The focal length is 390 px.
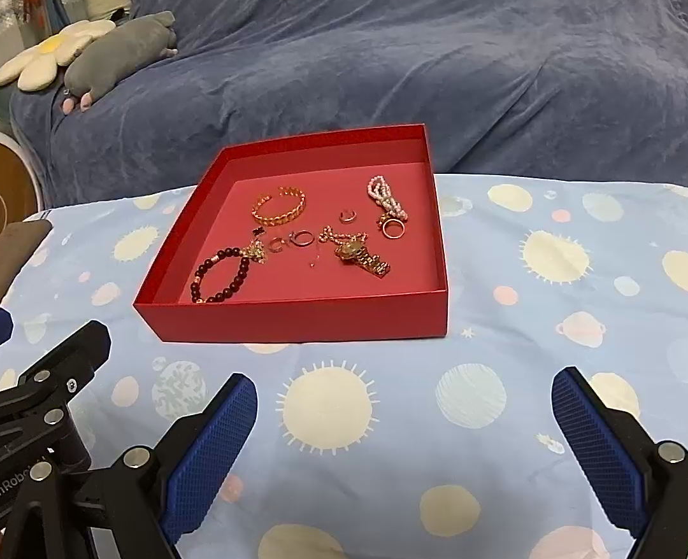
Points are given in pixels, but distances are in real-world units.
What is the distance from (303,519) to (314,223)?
10.61 inches

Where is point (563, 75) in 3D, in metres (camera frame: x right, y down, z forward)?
(0.450, -0.433, 0.650)

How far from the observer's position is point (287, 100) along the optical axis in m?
0.784

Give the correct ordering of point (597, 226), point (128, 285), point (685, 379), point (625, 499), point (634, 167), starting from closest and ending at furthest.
point (625, 499), point (685, 379), point (597, 226), point (128, 285), point (634, 167)

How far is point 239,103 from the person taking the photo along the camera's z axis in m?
0.807

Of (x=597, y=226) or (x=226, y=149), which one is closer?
(x=597, y=226)

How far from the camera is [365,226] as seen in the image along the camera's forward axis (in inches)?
14.54

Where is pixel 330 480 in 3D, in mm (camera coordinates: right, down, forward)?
(-12, 123, 219)

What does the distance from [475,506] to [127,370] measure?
0.286 metres

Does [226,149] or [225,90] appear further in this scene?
[225,90]

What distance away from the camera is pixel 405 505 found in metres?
0.200

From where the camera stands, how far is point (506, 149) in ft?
2.432

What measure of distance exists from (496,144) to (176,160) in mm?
771

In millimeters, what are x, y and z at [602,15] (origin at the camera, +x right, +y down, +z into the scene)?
(715, -767, 753)

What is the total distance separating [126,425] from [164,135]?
2.705 feet

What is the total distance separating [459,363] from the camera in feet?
0.850

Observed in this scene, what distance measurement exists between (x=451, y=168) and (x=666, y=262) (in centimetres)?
56.2

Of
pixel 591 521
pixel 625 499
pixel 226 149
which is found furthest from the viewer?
pixel 226 149

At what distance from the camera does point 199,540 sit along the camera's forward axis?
0.198 metres

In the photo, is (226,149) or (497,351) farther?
(226,149)

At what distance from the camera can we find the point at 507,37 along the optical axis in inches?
30.05

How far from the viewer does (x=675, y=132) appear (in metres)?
0.614

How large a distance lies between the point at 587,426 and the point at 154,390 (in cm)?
29.6
